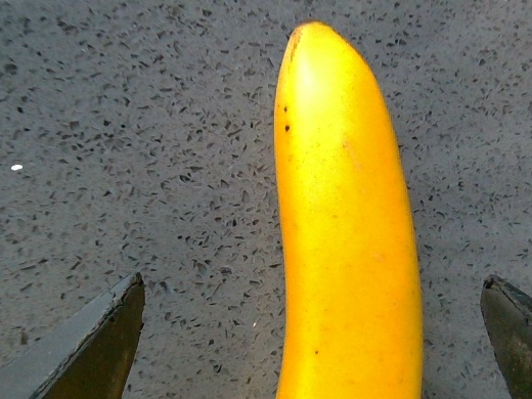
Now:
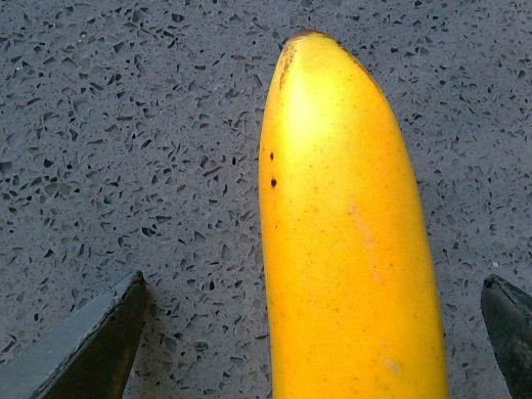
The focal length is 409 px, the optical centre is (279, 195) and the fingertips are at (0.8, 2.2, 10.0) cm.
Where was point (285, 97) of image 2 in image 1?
[294, 66]
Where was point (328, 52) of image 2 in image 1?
[327, 35]
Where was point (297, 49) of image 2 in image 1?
[303, 32]
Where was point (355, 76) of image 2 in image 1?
[347, 51]
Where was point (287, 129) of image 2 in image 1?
[296, 89]
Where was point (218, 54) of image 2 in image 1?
[238, 41]
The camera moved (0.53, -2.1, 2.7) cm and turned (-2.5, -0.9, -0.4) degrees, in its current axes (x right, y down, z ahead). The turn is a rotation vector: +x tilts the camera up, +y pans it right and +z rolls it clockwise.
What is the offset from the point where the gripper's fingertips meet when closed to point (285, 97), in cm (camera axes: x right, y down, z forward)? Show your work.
In image 1: (294, 66)
Lens distortion: small
With the camera's turn undone = (294, 66) rotated by (2.5, 0.9, 0.4) degrees = (302, 46)
Shift in y = 46 − 97 = -51 px
Pixels from centre = 46 − 195 = -149 px
Depth = (focal length × move down − pixels from centre × move ahead) ÷ shift = (409 × (-2.1) − (-149) × 2.7) ÷ (-51) = (-858.9 − (-402.3)) ÷ (-51) = -456.6 ÷ (-51) = 9.0 cm
Right of the camera = (x − centre x) × depth ÷ focal length = (285 − 279) × 9.0 ÷ 409 = 0.1 cm
Down from the camera = (y − centre y) × depth ÷ focal length = (97 − 195) × 9.0 ÷ 409 = -2.2 cm
Offset = (right, down, depth) − fingertips = (0.1, -2.2, 9.0) − (0.8, 2.2, 10.0) = (-0.7, -4.4, -1.0) cm
Would closing now pinch that exact spot? no
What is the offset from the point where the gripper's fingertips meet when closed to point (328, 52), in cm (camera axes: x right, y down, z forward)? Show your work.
In image 1: (327, 35)
Lens distortion: small
With the camera's turn undone = (327, 35) rotated by (2.5, 0.9, 0.4) degrees = (336, 14)
Shift in y = 14 − 52 = -38 px
Pixels from centre = 14 − 195 = -181 px
Depth = (focal length × move down − pixels from centre × move ahead) ÷ shift = (409 × (-2.1) − (-181) × 2.7) ÷ (-38) = (-858.9 − (-488.7)) ÷ (-38) = -370.2 ÷ (-38) = 9.7 cm
Right of the camera = (x − centre x) × depth ÷ focal length = (328 − 279) × 9.7 ÷ 409 = 1.2 cm
Down from the camera = (y − centre y) × depth ÷ focal length = (52 − 195) × 9.7 ÷ 409 = -3.4 cm
Offset = (right, down, depth) − fingertips = (1.2, -3.4, 9.7) − (0.8, 2.2, 10.0) = (0.4, -5.6, -0.3) cm
Would closing now pinch that exact spot? no
